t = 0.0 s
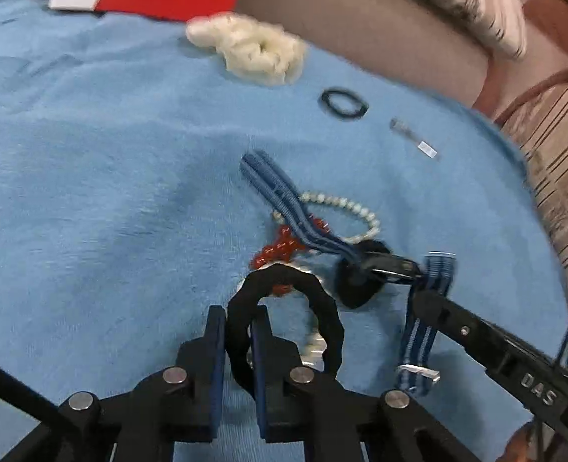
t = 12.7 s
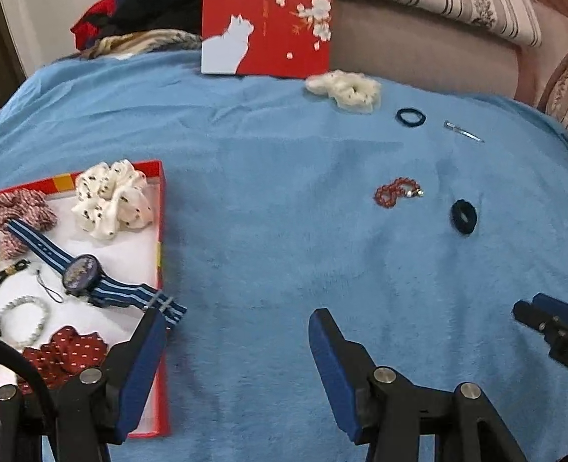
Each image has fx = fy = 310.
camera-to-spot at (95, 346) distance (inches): 6.5
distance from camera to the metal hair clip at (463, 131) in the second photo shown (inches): 18.0
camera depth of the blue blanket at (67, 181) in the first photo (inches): 5.4
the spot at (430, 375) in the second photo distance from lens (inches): 8.2
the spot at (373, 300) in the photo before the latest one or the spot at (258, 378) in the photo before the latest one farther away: spot at (373, 300) in the photo before the latest one
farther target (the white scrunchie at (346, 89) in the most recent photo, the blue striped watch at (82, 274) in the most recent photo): white scrunchie
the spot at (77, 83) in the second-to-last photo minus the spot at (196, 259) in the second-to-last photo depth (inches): 1.0
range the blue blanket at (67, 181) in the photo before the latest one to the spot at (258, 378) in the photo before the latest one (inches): 5.7
